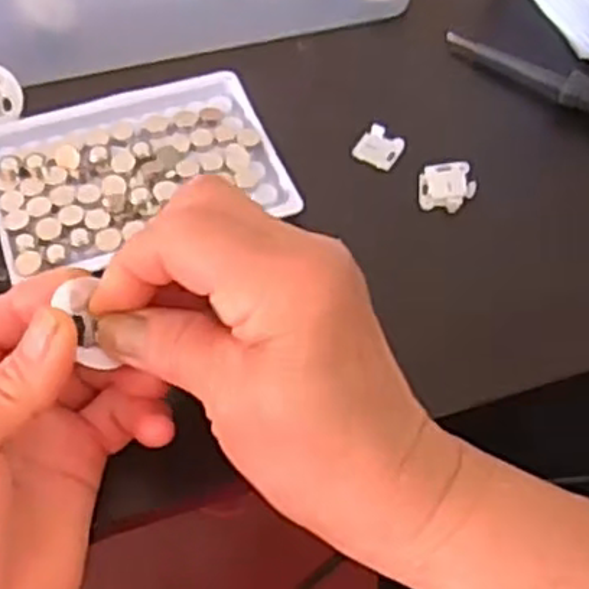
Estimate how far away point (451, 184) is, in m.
0.416
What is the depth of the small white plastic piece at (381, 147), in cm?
43.5
